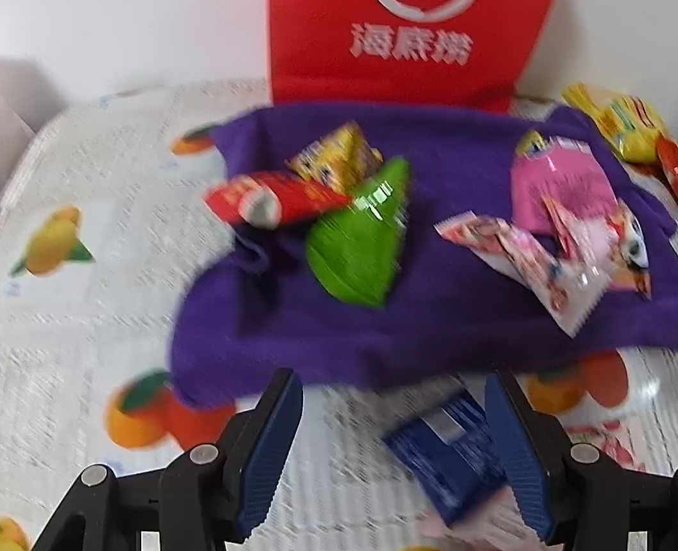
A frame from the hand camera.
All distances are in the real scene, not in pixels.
I'd like to know the distance between pixel (x=272, y=134) and pixel (x=307, y=458). No need to be exact. Tell me briefly.
About 0.23 m, straight-line.

depth of pixel (x=205, y=385)
No need to be exact. Tell me briefly.
0.19 m, roughly.

Not the pixel distance, the real one: how far is pixel (x=526, y=31) from pixel (x=205, y=385)? No need to be exact. Tell me briefly.
Roughly 0.34 m in a straight line.

What is the depth value of pixel (x=526, y=31)? No need to be exact. Answer in a sentence.
It's about 0.25 m away.

Who's farther from the camera here, pixel (x=577, y=166) or pixel (x=79, y=445)? Answer in a sentence.
My answer is pixel (x=577, y=166).

Is pixel (x=406, y=169) nearer than 0.12 m to the camera or not? Reply YES or NO.
NO

Determine whether pixel (x=307, y=458) or pixel (x=272, y=134) is closer to the camera. Answer in a sentence.
Pixel (x=307, y=458) is in front.

How distant is pixel (x=79, y=445) from pixel (x=577, y=166)? No need to be exact. Tell me briefly.
About 0.38 m.

